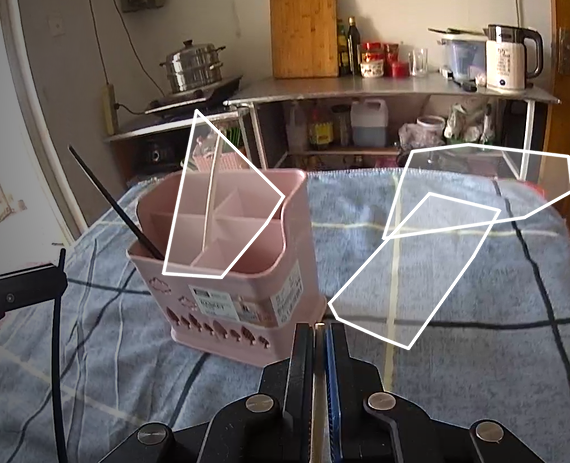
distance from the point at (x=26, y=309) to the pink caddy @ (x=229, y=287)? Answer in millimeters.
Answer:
411
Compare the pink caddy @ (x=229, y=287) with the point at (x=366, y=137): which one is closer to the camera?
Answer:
pink caddy @ (x=229, y=287)
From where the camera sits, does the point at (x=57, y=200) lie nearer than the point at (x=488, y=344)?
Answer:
no
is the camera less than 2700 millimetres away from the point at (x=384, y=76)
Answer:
yes
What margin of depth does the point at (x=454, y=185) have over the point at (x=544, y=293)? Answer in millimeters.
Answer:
204
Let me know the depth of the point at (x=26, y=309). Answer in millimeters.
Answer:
417
